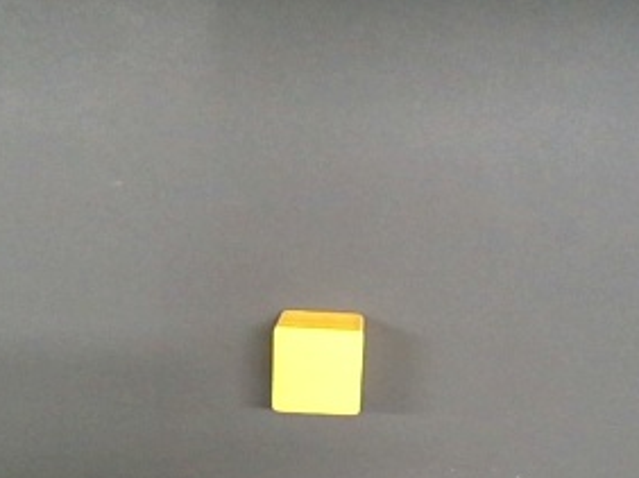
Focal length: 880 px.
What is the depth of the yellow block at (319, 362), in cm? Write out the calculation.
True span: about 5.0 cm
Edges: (273, 362), (361, 362)
Apparent span = 361 - 273 = 88 px
Distance from the camera = focal length * true span / apparent span = 880 * 5.0 / 88 = 50.0 cm
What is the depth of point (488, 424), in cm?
56.0
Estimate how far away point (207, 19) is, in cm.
50.3
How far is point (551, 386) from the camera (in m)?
0.553
